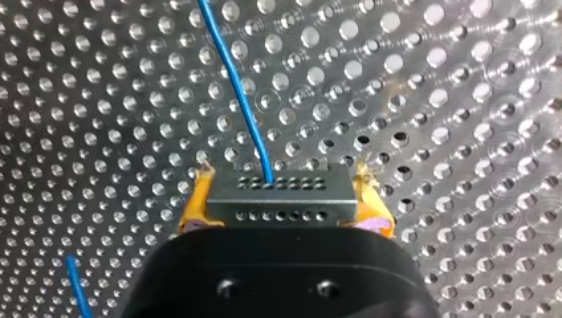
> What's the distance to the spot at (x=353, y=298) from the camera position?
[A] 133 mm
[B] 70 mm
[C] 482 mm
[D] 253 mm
B
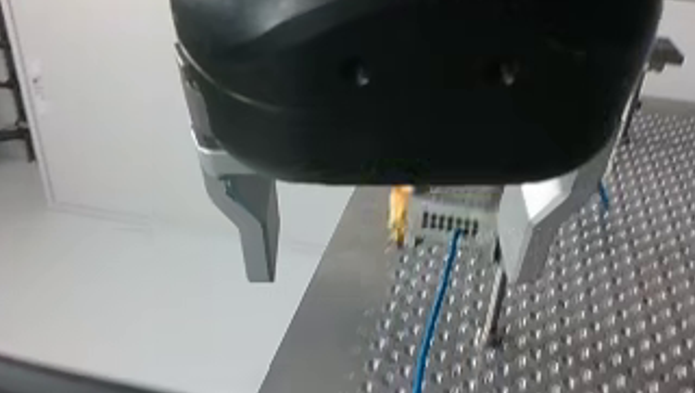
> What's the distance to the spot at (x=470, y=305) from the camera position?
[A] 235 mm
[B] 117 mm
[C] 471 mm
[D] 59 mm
C
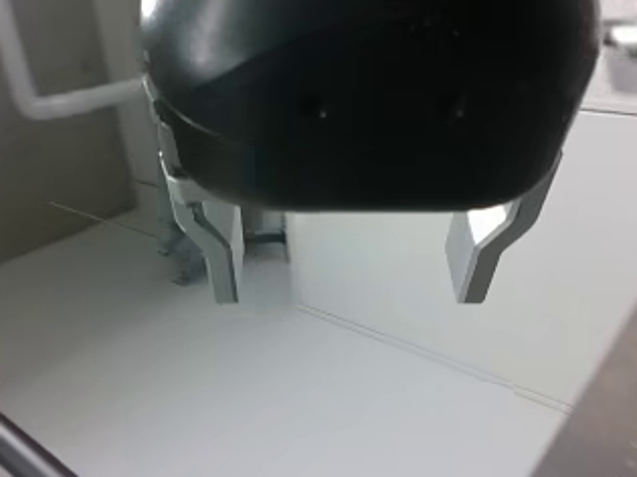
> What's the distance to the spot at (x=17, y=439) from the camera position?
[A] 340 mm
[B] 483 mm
B
